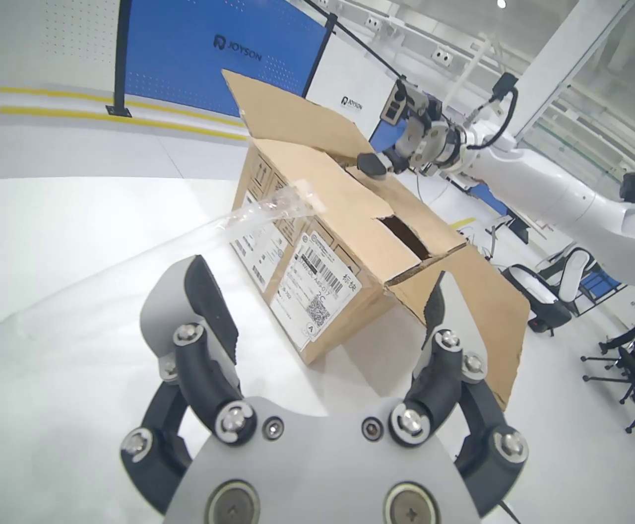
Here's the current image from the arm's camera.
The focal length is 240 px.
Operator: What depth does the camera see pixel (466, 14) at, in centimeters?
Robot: Around 443.2 cm.
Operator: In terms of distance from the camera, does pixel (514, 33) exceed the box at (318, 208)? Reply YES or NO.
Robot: YES
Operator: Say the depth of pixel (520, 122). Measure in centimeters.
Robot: It's 411.4 cm away.
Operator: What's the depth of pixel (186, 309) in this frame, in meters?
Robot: Somewhere near 0.083 m.
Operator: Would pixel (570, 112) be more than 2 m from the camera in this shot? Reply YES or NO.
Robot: YES
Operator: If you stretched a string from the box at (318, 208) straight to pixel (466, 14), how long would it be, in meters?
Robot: Straight line: 7.288 m.
